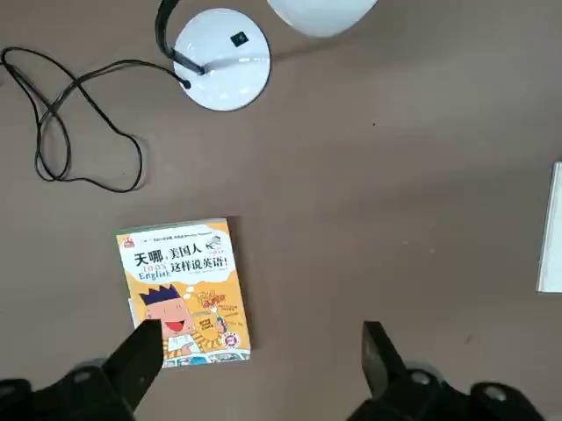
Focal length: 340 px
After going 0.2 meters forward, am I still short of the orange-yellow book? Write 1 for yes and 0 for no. 1
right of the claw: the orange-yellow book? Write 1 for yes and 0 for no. 0
